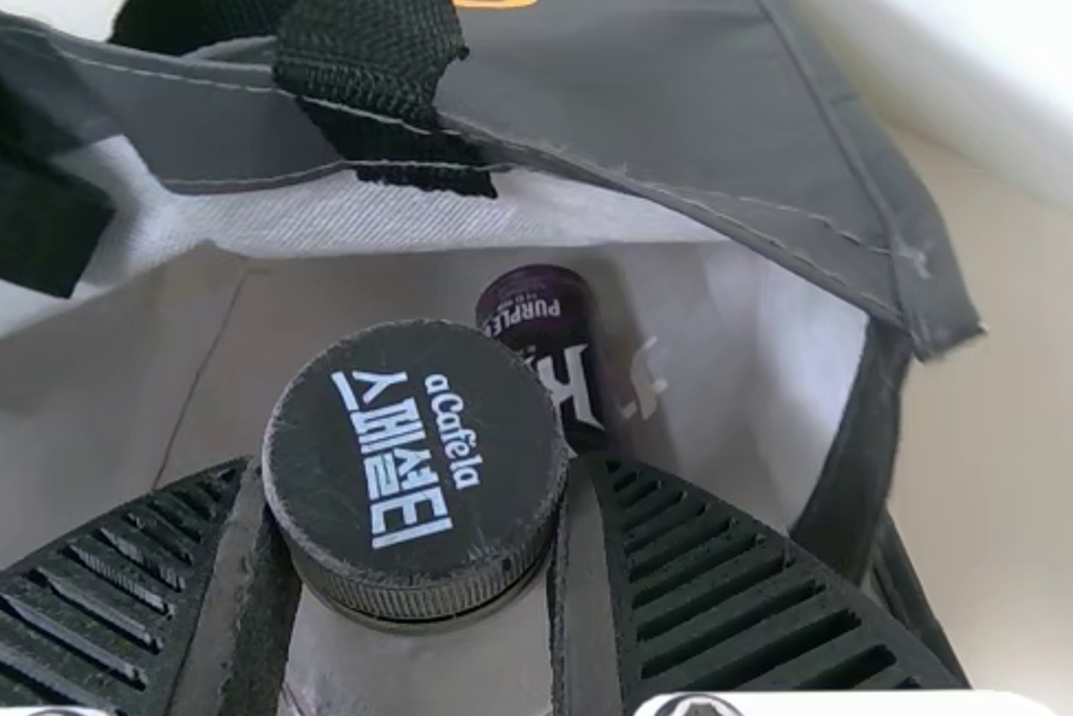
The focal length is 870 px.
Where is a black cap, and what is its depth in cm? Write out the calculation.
Position in the image: (410, 450)
Edge pixels: (280, 526), (555, 416)
Apparent size = √((555 − 280)² + (526 − 416)²) = 296 px
Real size ≈ 3.6 cm
Distance = focal length × real size / apparent size = 870 × 3.6 / 296 = 10.6 cm
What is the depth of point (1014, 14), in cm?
33.1
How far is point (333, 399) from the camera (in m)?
0.110
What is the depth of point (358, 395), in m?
0.111
